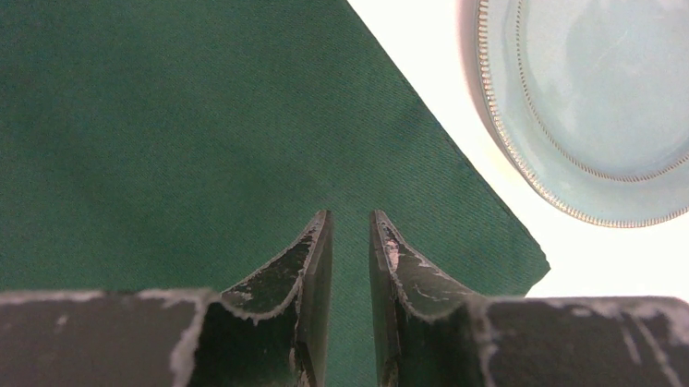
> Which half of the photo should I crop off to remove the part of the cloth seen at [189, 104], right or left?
left
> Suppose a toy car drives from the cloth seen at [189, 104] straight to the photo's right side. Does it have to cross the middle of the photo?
yes
